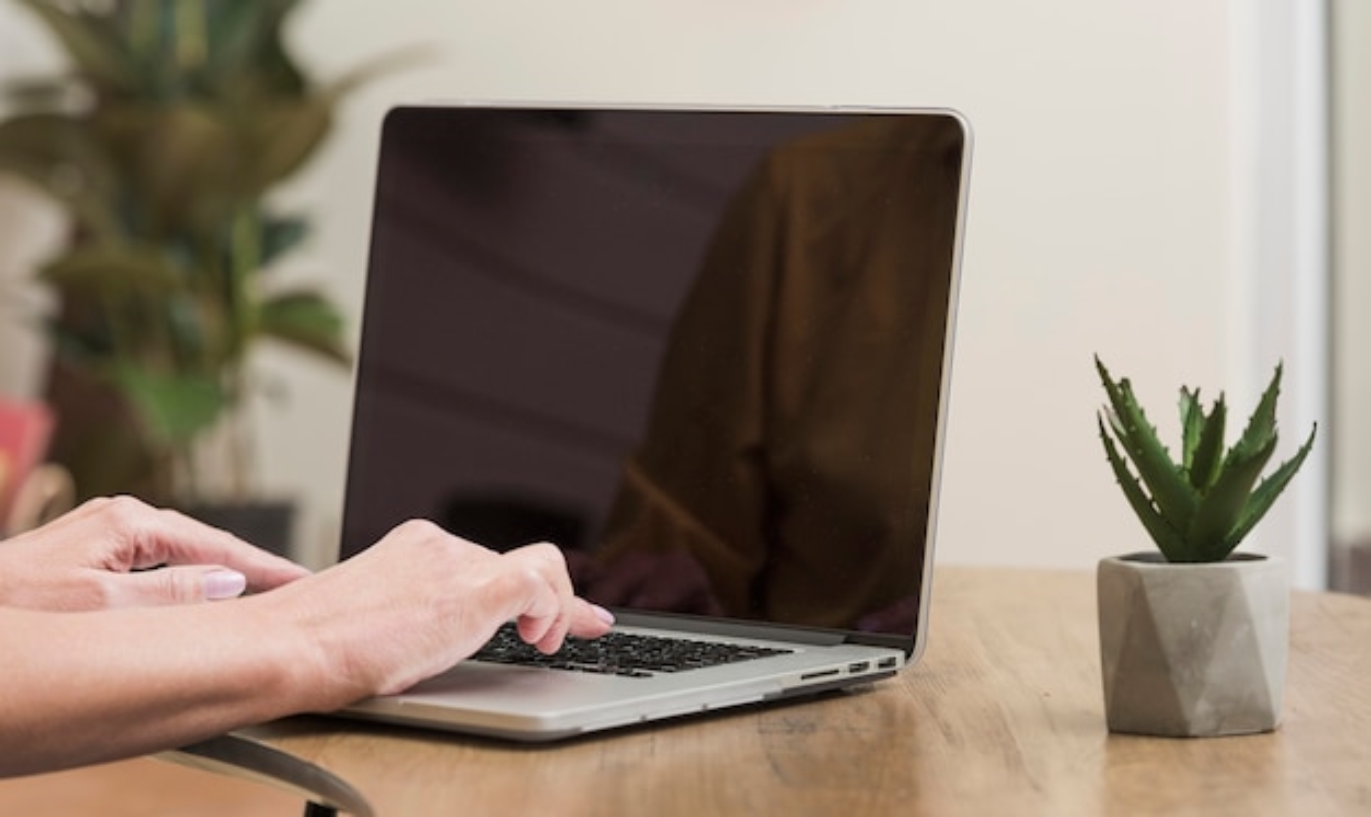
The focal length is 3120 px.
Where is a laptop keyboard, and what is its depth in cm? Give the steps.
Pixel: (620, 653)
Edges: (476, 653), (789, 651)
Span in the image = √((789 − 476)² + (653 − 651)²) = 313 px
Real span ≈ 13.9 cm
Distance = focal length × real span / span in the image = 3120 × 13.9 / 313 = 138.6 cm
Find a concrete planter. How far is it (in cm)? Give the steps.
Pixel: (1192, 645)
Edges: (1100, 640), (1286, 649)
Span in the image = √((1286 − 1100)² + (649 − 640)²) = 186 px
Real span ≈ 7.4 cm
Distance = focal length × real span / span in the image = 3120 × 7.4 / 186 = 124.1 cm
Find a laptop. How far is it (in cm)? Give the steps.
Pixel: (664, 393)
Edges: (660, 108), (673, 717)
Span in the image = √((673 − 660)² + (717 − 108)²) = 609 px
Real span ≈ 29.4 cm
Distance = focal length × real span / span in the image = 3120 × 29.4 / 609 = 150.6 cm
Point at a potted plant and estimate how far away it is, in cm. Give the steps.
Pixel: (1192, 577)
Edges: (1188, 388), (1196, 734)
Span in the image = √((1196 − 1188)² + (734 − 388)²) = 346 px
Real span ≈ 13.8 cm
Distance = focal length × real span / span in the image = 3120 × 13.8 / 346 = 124.4 cm
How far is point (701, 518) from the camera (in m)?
1.491
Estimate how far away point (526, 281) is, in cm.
156.5
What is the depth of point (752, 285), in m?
1.488
